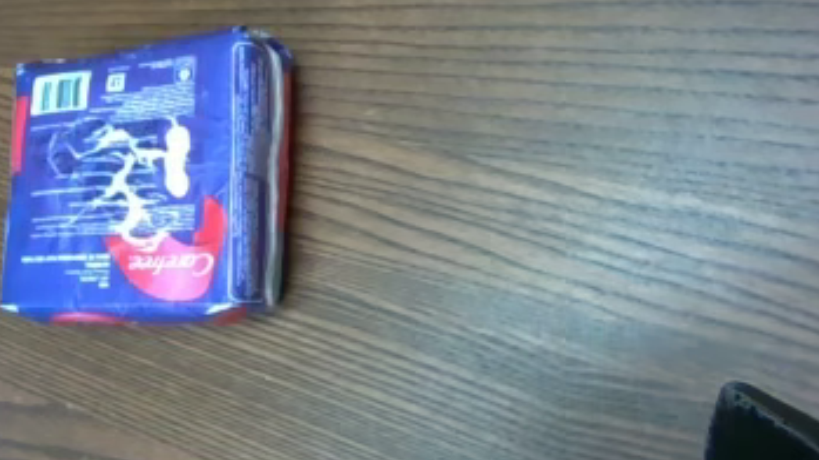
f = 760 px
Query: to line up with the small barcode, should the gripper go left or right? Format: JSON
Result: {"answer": "left"}
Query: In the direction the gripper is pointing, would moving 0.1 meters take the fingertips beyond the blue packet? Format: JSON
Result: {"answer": false}
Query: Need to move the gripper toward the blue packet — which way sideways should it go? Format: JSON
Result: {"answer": "left"}
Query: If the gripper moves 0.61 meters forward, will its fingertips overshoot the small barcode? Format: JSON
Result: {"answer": true}
